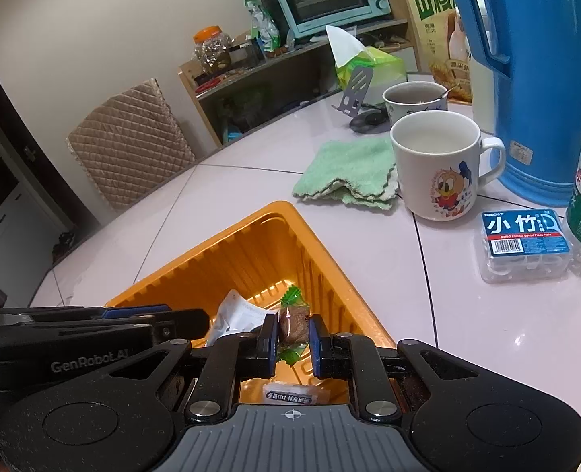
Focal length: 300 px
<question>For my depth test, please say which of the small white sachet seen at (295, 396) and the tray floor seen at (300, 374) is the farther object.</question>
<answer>tray floor</answer>
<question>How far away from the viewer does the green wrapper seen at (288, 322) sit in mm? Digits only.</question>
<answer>129</answer>
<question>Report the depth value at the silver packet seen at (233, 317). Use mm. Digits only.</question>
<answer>253</answer>
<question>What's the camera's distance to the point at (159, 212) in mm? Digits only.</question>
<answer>491</answer>
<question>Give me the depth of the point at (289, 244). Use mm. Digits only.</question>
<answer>255</answer>
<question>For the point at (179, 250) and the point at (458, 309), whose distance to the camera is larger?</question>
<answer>point at (179, 250)</answer>
